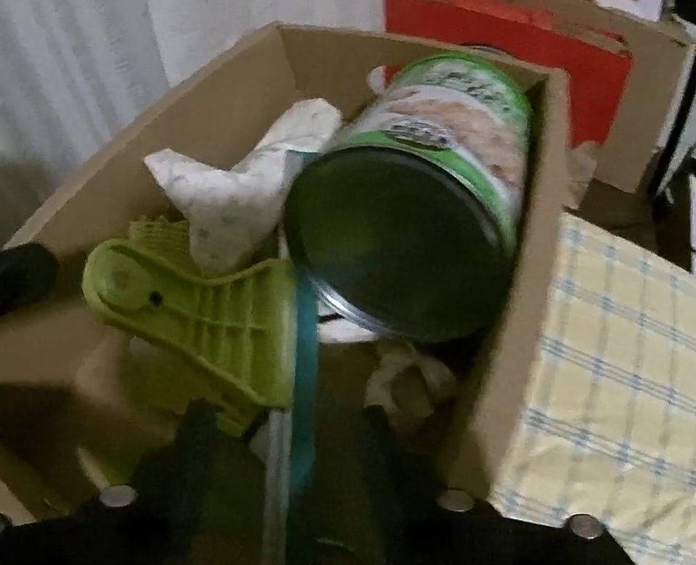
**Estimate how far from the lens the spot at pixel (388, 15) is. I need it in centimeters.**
46.8cm

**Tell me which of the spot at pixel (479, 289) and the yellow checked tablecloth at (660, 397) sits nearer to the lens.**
The spot at pixel (479, 289)

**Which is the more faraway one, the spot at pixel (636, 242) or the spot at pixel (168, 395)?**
The spot at pixel (636, 242)

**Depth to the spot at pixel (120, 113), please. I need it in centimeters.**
28.3cm

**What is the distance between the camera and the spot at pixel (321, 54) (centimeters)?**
32.6cm

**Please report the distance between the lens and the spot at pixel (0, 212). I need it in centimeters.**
28.9cm

